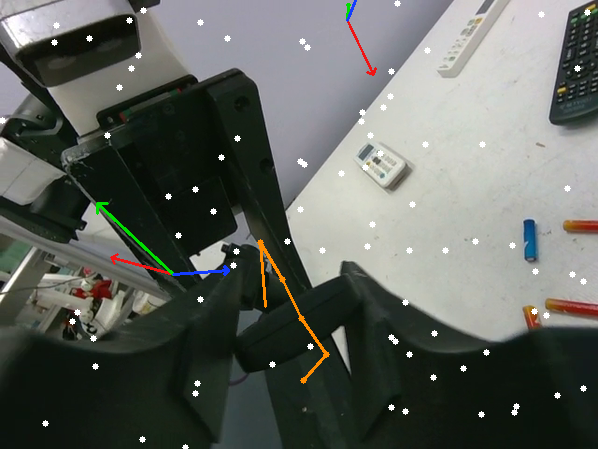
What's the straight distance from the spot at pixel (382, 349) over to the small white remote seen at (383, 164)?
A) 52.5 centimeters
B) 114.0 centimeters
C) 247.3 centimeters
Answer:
A
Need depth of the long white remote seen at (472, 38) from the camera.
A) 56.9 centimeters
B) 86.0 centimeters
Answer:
A
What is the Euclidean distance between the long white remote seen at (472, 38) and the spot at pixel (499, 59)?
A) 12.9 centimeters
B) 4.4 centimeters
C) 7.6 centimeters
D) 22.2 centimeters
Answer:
C
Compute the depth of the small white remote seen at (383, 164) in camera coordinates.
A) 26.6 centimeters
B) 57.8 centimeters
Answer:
B
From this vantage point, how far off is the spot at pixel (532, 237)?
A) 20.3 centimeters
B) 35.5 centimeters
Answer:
B
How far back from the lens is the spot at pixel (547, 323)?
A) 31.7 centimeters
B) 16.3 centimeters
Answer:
A
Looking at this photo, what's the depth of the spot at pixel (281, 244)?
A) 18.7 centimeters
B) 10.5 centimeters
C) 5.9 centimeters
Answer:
A
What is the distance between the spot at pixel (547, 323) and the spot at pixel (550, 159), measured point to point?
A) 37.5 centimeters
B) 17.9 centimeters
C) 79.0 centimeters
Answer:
B
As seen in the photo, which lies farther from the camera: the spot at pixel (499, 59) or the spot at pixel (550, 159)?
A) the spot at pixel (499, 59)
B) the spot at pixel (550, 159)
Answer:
A
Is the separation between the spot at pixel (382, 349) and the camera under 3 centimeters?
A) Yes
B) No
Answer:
B
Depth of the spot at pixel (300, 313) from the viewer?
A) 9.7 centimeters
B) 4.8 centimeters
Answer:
A
